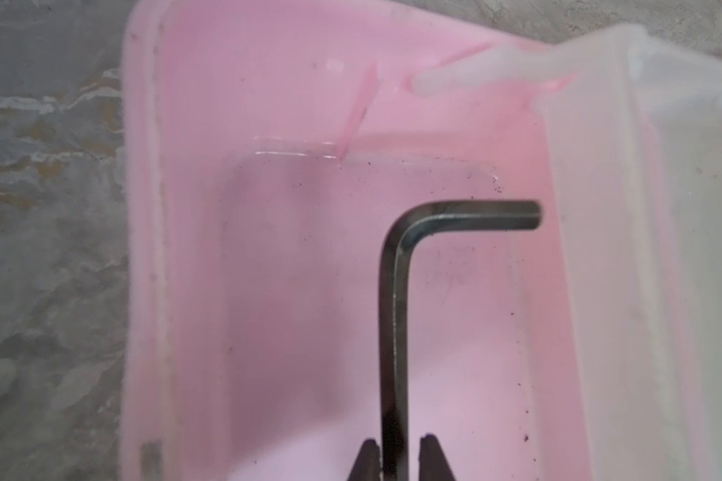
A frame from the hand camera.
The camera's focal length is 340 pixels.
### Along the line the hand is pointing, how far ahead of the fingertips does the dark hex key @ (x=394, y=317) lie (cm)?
1.6 centimeters

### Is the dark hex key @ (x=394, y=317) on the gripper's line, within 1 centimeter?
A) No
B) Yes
A)

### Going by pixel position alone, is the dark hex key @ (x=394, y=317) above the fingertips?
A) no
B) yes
B)

